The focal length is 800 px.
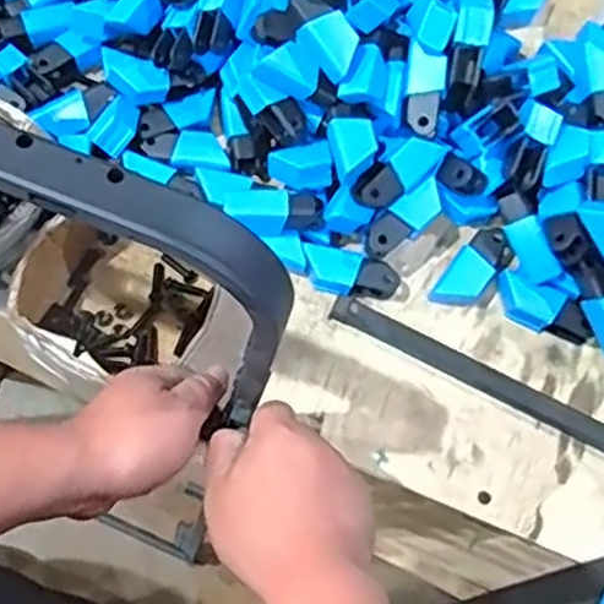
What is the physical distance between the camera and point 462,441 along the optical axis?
0.687m

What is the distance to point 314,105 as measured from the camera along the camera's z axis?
692 millimetres

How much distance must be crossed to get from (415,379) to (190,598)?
2.618 ft

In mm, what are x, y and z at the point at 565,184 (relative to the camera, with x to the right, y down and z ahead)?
(217, -100, 697)

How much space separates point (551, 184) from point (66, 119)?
0.429 m

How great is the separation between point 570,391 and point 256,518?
356 millimetres

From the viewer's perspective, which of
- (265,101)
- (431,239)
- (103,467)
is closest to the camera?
(103,467)

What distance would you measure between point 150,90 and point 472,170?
0.287 meters

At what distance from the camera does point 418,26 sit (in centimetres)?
66.8

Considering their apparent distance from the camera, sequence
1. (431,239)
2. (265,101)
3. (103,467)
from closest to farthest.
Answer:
(103,467) → (265,101) → (431,239)

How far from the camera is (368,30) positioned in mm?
657

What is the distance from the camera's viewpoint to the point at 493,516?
2.218 feet

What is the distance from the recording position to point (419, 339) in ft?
2.330

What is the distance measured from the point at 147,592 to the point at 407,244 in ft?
2.768

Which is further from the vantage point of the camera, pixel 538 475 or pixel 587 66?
pixel 587 66

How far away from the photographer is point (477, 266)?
70.7 cm

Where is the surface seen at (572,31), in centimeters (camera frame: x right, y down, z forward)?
(27.2, -27.5, 82.8)

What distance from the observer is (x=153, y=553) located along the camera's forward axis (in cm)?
132.0

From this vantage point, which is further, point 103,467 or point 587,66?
point 587,66

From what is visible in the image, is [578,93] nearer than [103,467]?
No

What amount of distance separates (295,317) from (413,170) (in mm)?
159

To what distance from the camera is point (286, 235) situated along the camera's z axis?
68.3cm

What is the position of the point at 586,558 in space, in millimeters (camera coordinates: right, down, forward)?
(209, 188, 669)
